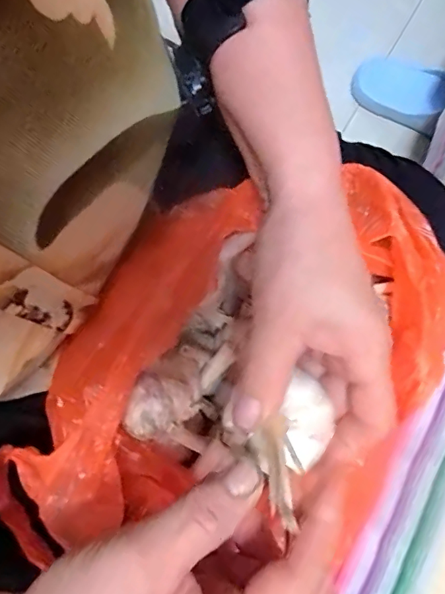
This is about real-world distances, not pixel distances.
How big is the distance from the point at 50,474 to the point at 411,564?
0.717ft

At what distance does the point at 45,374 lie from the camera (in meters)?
0.359

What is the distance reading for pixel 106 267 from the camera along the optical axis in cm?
28.5

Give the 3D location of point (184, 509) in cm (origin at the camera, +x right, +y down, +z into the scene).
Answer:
(-1.4, 8.1, 19.5)

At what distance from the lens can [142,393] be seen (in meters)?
0.302

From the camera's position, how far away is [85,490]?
28.3cm

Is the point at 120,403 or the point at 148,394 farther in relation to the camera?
the point at 148,394

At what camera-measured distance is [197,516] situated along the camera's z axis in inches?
7.61

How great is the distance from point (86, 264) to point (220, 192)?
110mm

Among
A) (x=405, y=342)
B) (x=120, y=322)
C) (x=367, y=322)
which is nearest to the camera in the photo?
(x=367, y=322)

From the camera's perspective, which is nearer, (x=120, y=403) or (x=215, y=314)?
(x=120, y=403)

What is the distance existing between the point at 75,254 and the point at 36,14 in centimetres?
11.8

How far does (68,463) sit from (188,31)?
248mm

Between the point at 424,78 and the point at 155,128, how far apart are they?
0.683 m

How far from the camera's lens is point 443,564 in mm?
296

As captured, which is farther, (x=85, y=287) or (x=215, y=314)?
(x=215, y=314)

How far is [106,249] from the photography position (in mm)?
276

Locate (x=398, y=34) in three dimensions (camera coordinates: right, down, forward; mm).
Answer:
(360, -539, 923)

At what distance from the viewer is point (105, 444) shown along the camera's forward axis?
0.900 feet

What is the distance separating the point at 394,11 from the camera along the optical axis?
89.1 centimetres

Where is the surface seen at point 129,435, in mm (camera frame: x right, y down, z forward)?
(-57, 84, 309)

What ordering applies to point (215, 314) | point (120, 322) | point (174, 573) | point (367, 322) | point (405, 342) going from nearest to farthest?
point (174, 573)
point (367, 322)
point (405, 342)
point (120, 322)
point (215, 314)

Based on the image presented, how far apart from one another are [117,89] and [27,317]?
0.405 ft
